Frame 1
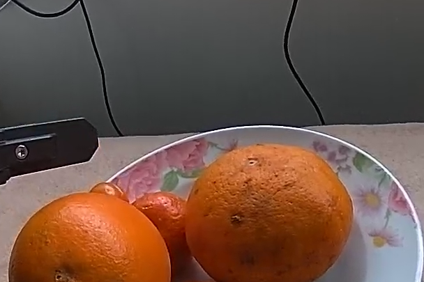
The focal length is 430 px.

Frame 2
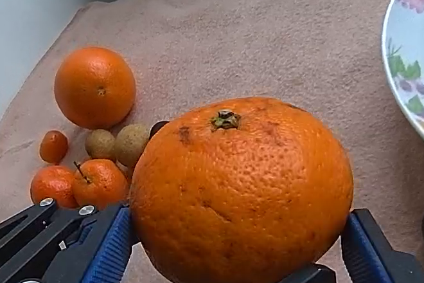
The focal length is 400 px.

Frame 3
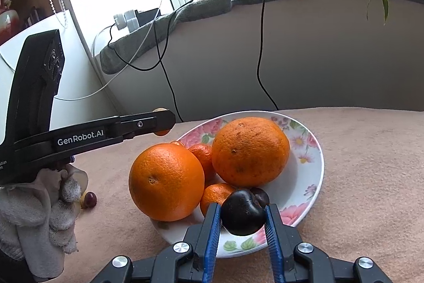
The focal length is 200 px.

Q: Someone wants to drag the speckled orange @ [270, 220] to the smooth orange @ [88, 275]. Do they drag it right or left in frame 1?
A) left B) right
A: A) left
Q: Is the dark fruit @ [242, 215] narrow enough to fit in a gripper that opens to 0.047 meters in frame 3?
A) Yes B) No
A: A) Yes
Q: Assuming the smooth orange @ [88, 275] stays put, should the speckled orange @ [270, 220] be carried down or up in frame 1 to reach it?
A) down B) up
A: A) down
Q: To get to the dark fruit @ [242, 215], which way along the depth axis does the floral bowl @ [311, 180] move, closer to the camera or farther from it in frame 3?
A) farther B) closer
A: B) closer
